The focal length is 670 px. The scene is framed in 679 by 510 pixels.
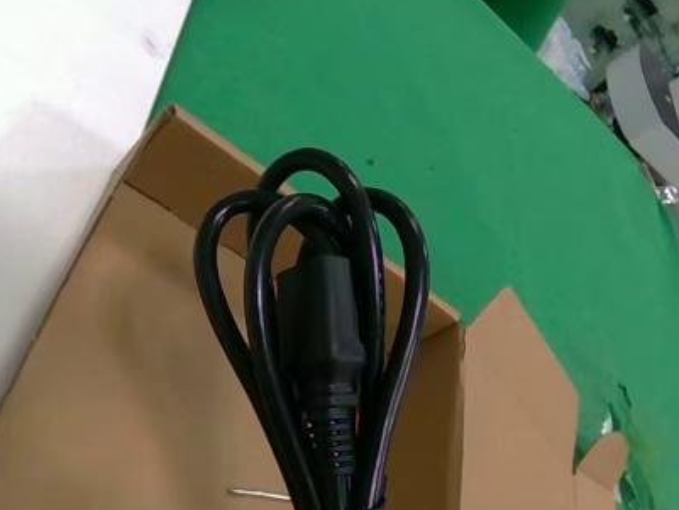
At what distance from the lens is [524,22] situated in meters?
1.205

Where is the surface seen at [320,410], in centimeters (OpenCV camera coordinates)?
(-0.4, 3.2, 13.2)

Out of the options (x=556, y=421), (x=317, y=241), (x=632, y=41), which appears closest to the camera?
(x=317, y=241)

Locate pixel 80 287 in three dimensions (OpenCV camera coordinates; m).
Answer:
(-0.103, 0.013, 0.258)

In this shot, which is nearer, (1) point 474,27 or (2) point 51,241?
(2) point 51,241

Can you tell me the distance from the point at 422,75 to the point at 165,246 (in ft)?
1.011

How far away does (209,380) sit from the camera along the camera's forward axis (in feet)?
0.926

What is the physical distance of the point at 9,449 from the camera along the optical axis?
0.214m

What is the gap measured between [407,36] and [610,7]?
156.34 inches

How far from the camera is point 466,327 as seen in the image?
34.1 centimetres

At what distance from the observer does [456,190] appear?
19.60 inches

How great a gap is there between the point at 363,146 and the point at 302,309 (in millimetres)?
312

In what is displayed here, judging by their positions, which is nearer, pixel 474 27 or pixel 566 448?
pixel 566 448

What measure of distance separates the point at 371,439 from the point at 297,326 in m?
0.028

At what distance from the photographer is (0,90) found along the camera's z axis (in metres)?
0.274

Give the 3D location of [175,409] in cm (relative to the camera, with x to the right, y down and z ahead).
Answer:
(-6.8, 6.3, 26.5)

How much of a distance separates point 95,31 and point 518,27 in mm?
1023

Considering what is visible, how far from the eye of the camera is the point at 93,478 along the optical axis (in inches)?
9.05

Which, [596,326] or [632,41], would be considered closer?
[596,326]

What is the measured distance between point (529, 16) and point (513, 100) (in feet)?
2.116

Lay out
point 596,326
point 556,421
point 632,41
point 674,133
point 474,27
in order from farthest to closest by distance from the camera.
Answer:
point 632,41
point 674,133
point 474,27
point 596,326
point 556,421

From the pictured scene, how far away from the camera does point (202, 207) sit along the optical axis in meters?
0.301

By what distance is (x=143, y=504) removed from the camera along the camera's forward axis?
0.238 meters
